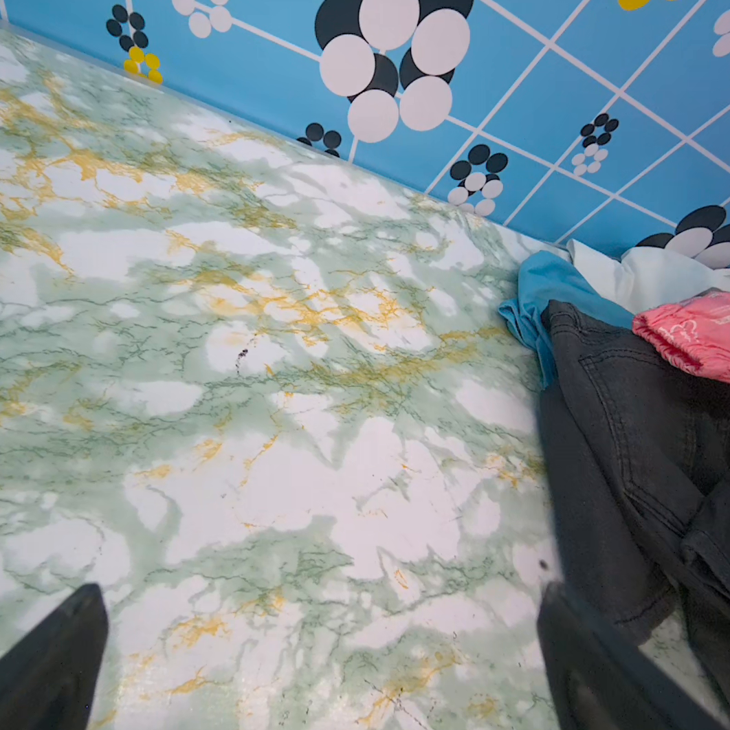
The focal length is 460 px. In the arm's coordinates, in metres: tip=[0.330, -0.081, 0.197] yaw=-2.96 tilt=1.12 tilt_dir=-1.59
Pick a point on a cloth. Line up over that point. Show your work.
Cloth: at (728, 498)
Spot straight below the gripper: (167, 666)
Error right in the image ≈ 0.382 m
Error up in the image ≈ 0.098 m
Image right, in the arm's axes = (cos(yaw), sin(yaw)) = (cos(-2.96), sin(-2.96)) = (-0.984, -0.181)
Image up, in the arm's axes = (-sin(yaw), cos(yaw)) = (0.181, -0.984)
Move = error right * image right + error up * image up = 0.382 * (-0.984, -0.181) + 0.098 * (0.181, -0.984) = (-0.358, -0.166) m
Target = tip + move = (0.330, -0.081) + (-0.358, -0.166) = (-0.028, -0.247) m
Distance to move = sqrt((-0.358)^2 + (-0.166)^2) = 0.395 m
Already lined up (within 0.02 m)? 0.395 >= 0.02, so no
